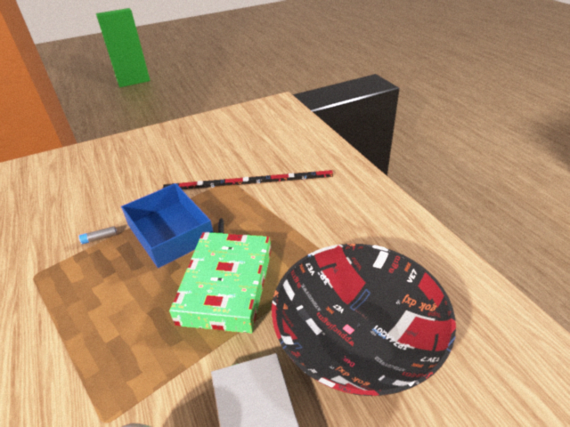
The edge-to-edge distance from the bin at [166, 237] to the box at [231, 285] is 0.6 centimeters.
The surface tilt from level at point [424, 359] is 45°.
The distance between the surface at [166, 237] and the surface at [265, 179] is 19.3 centimeters.
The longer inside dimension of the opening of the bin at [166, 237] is 11.1 centimeters.
